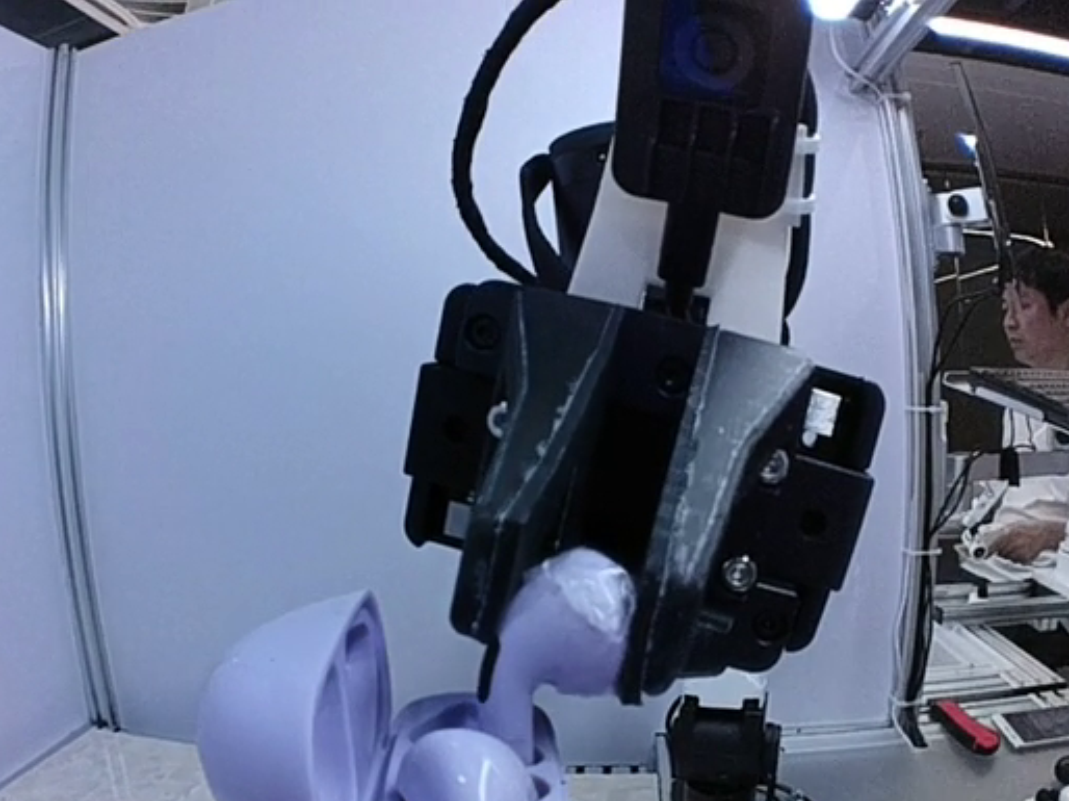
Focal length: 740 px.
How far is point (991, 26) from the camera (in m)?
2.074
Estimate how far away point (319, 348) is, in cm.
79.7
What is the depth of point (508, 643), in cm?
8.2
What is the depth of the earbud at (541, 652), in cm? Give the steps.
Real size: about 1.4 cm
Edge pixels: (499, 643), (619, 669)
Size in pixels = sqrt((619 - 499)^2 + (669 - 643)^2) = 123 px
Distance from the camera = focal length * real size / size in pixels = 740 * 1.4 / 123 = 8.4 cm
